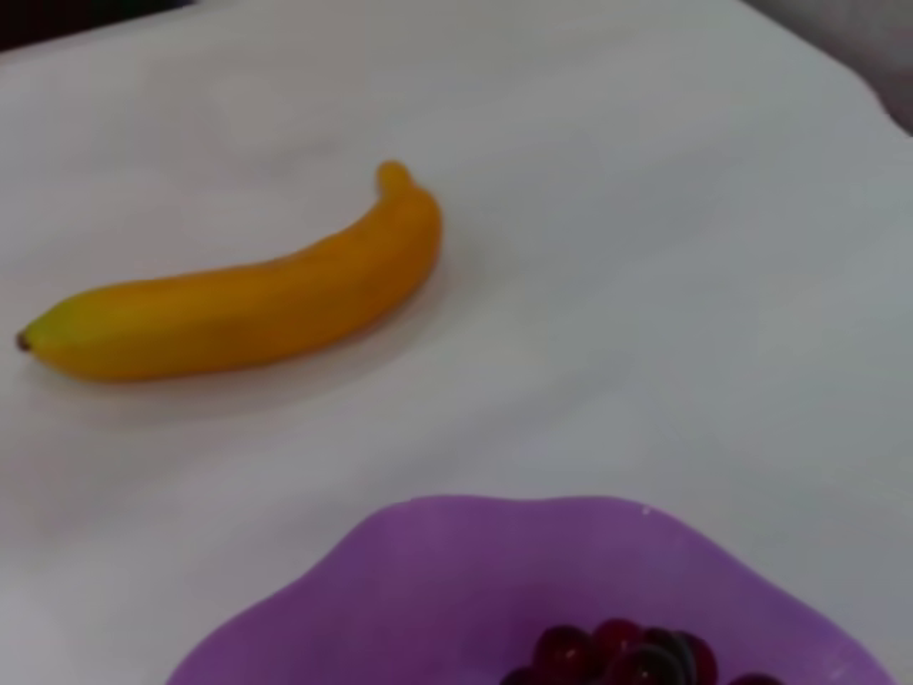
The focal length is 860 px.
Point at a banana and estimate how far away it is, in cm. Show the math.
Location: (264, 313)
Edge pixels: (72, 376), (442, 217)
Apparent size = √((442 − 72)² + (376 − 217)²) = 403 px
True size ≈ 18.4 cm
Depth = focal length × true size ÷ apparent size = 860 × 18.4 ÷ 403 = 39.3 cm
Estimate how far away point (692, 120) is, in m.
0.517
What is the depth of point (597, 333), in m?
0.410
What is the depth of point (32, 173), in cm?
47.3
